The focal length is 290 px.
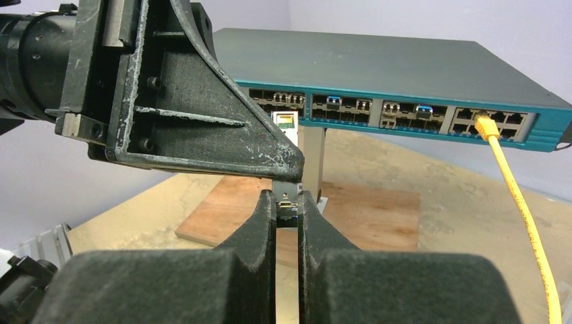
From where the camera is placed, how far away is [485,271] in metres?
0.03

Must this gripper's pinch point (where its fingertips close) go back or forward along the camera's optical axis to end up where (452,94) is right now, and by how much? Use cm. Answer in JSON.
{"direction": "forward", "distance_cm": 12.1}

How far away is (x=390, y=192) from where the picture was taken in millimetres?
585

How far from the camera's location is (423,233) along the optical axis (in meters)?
0.50

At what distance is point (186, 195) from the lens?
685 millimetres

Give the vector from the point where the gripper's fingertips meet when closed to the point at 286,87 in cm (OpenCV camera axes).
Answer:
(-0.3, -10.3, 13.7)

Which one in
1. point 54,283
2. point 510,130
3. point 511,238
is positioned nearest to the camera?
point 54,283

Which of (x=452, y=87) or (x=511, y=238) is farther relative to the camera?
(x=511, y=238)

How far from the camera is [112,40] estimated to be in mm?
125

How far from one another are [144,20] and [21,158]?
62.7 cm

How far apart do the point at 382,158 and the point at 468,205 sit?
21.5 centimetres

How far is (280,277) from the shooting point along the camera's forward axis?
47.1 cm

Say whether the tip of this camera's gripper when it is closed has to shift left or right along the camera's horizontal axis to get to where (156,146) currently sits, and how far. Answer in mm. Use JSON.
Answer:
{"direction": "left", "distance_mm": 60}

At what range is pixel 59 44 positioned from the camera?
0.13 metres

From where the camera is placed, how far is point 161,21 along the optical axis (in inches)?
5.34

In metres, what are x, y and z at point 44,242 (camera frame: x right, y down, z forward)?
(-0.515, 0.160, 0.603)

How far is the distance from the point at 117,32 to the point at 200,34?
0.04 metres

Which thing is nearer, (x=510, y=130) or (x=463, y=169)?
(x=510, y=130)

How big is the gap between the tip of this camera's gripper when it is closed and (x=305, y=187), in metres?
0.36

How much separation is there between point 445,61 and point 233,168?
346mm

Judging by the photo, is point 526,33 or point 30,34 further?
point 526,33

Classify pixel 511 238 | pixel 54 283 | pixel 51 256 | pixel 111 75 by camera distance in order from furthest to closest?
pixel 51 256
pixel 511 238
pixel 111 75
pixel 54 283

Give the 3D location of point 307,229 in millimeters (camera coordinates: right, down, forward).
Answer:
(6, 22, 100)

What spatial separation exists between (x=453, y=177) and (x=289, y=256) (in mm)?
383

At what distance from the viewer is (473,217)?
52.0 centimetres

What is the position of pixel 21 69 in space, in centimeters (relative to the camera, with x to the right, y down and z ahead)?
(-12.7, -4.5, 13.6)

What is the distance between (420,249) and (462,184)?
20.1cm
